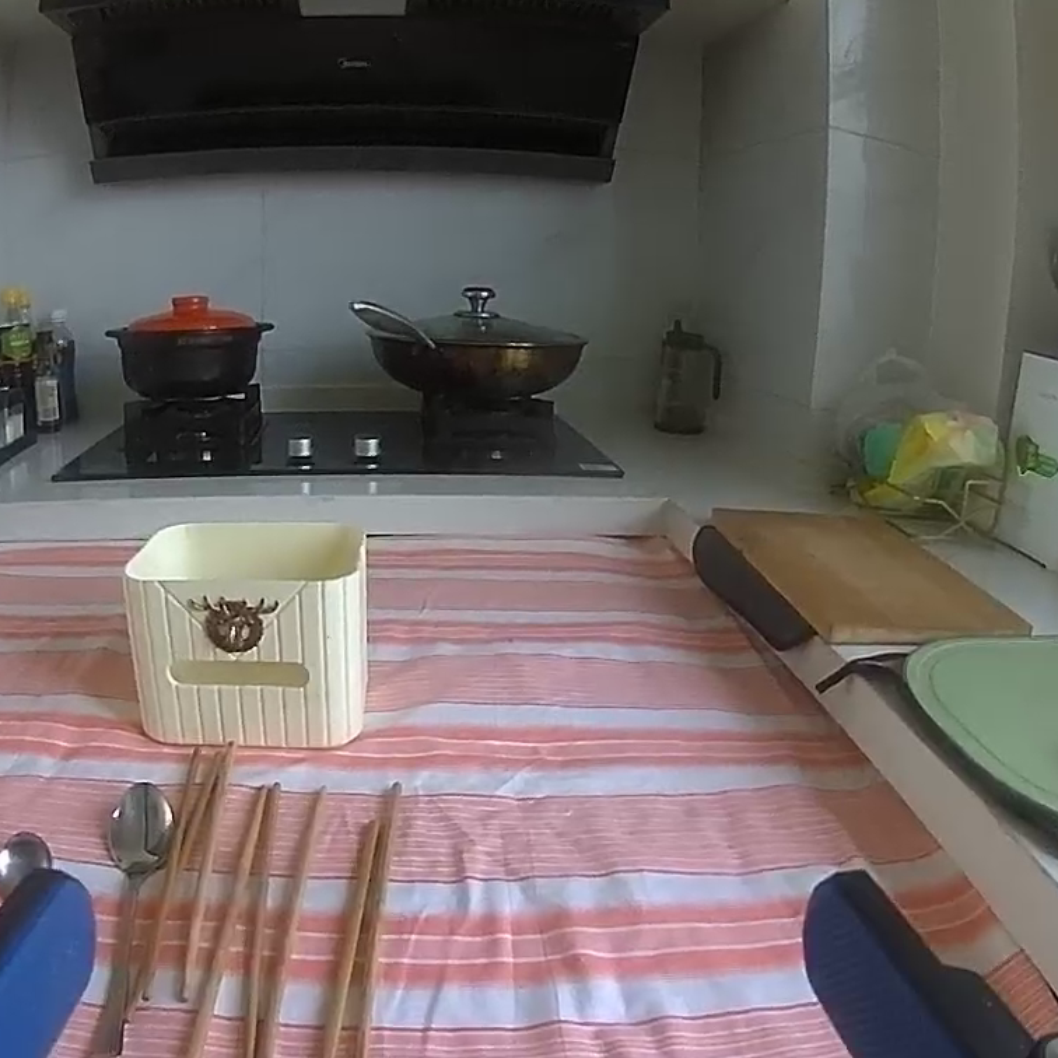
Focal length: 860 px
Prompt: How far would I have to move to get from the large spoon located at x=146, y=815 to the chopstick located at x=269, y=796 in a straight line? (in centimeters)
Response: Roughly 8.3 cm in a straight line.

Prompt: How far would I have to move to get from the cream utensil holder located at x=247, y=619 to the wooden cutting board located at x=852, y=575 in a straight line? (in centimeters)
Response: Roughly 53.5 cm in a straight line.

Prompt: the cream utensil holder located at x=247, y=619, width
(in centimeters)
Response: Somewhere near 16.3 cm.

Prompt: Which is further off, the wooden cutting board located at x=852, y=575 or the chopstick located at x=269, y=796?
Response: The wooden cutting board is deeper.

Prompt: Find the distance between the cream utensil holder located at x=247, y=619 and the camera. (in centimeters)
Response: Roughly 55.1 cm.

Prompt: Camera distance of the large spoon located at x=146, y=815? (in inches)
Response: Close to 19.1 in.

